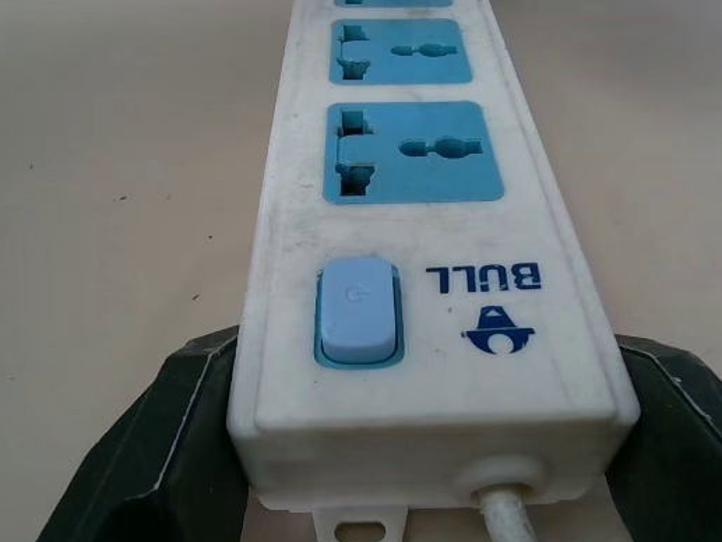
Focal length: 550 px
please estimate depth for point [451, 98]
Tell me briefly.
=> Relative to the camera, point [451, 98] sits at a depth of 5 inches.
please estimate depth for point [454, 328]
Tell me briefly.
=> Relative to the camera, point [454, 328] sits at a depth of 3 inches.
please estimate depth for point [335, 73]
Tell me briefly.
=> Relative to the camera, point [335, 73] sits at a depth of 5 inches.
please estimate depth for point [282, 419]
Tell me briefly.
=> Relative to the camera, point [282, 419] sits at a depth of 3 inches.
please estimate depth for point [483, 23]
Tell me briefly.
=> Relative to the camera, point [483, 23] sits at a depth of 6 inches.
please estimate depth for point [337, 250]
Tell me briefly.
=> Relative to the camera, point [337, 250] sits at a depth of 3 inches.
